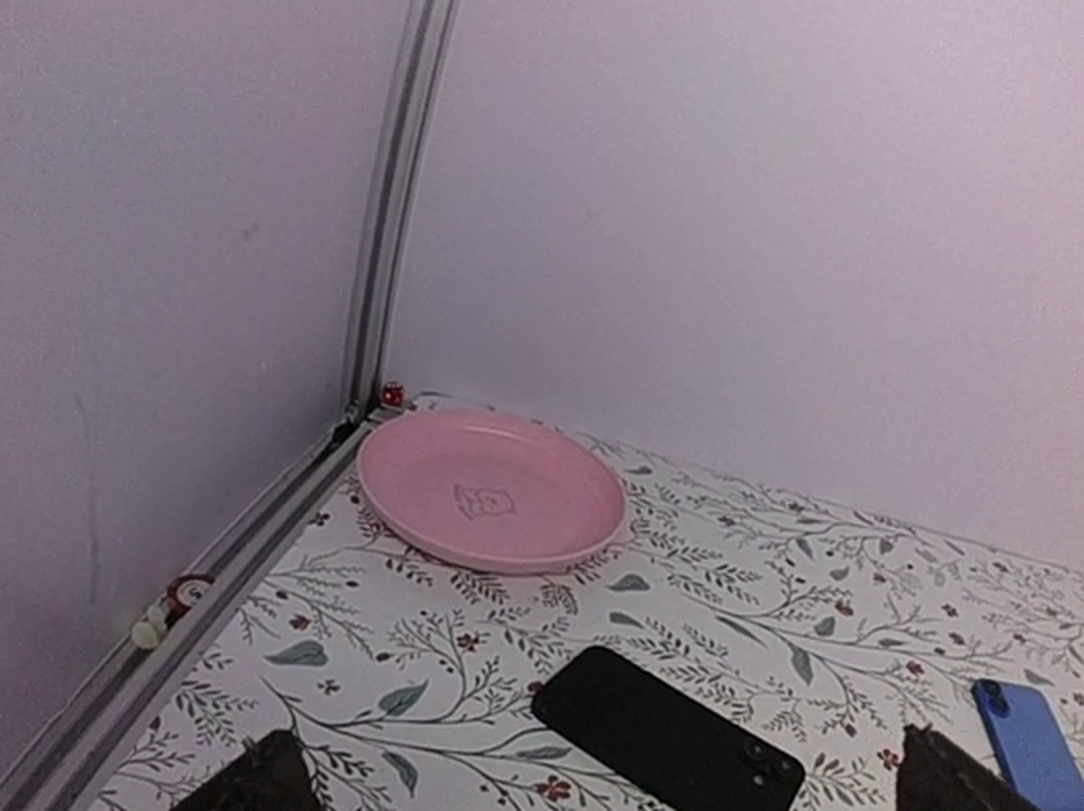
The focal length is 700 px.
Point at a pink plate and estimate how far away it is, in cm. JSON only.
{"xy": [488, 490], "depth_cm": 52.5}
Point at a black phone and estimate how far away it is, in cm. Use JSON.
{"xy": [657, 737], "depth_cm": 34.9}
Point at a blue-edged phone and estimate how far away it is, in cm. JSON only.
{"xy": [1037, 764], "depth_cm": 37.5}
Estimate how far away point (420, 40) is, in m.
0.51
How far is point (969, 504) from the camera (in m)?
0.65
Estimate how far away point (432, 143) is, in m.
0.57
